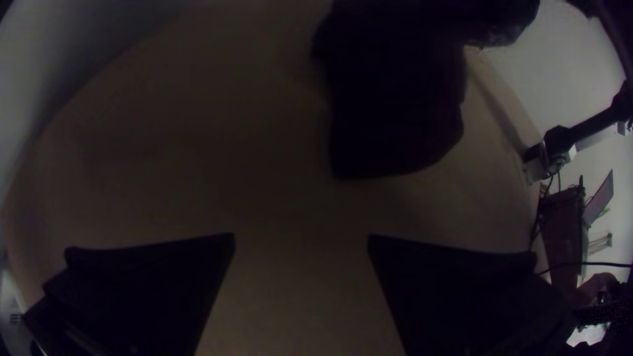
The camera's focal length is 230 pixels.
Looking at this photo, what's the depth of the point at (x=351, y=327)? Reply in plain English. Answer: The estimated depth of the point at (x=351, y=327) from the camera is 20 centimeters.
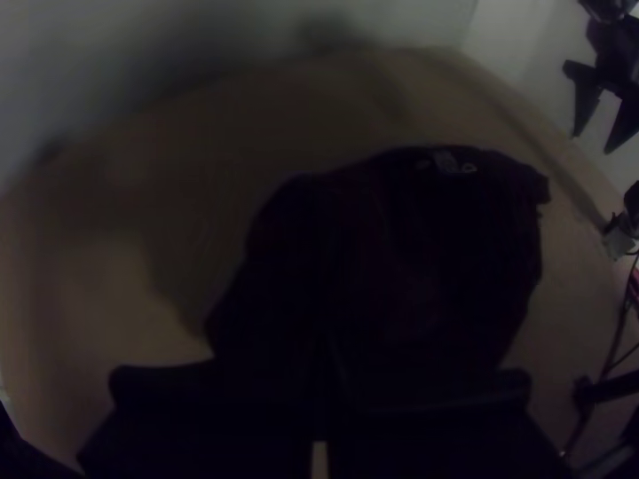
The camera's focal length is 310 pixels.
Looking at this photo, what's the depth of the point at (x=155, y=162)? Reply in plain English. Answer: The estimated depth of the point at (x=155, y=162) from the camera is 37 centimeters.
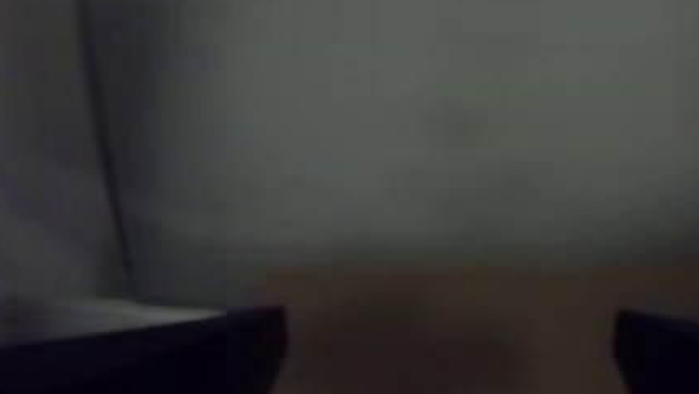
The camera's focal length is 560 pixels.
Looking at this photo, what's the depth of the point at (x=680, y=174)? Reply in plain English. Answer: The estimated depth of the point at (x=680, y=174) from the camera is 59 centimeters.
